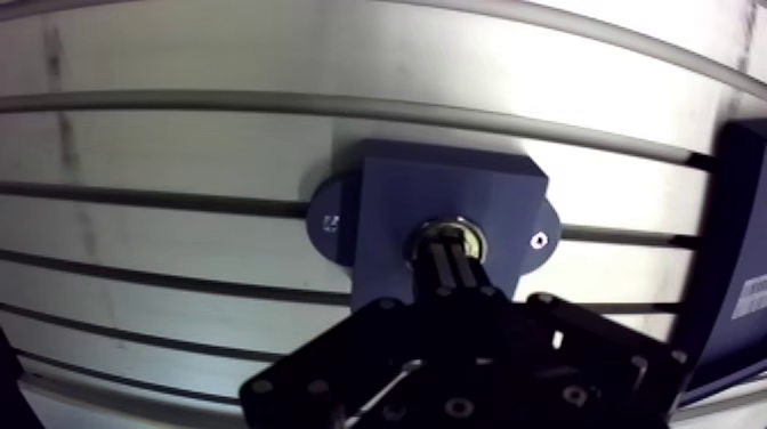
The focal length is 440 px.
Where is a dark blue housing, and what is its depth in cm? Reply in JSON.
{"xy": [394, 200], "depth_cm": 16.9}
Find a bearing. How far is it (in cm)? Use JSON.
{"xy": [470, 232], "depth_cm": 17.2}
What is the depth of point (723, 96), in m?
0.166
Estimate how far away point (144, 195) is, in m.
0.201
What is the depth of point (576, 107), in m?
0.173
